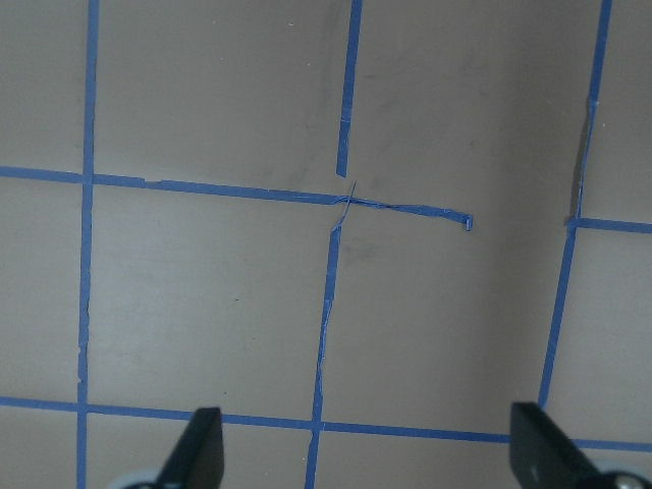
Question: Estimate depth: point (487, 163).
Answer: 46.6 centimetres

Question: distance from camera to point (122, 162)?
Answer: 45.9 centimetres

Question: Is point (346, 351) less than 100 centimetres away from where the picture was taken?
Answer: yep

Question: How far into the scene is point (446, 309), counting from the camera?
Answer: 48.7 centimetres

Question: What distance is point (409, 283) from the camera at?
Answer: 48.3 centimetres

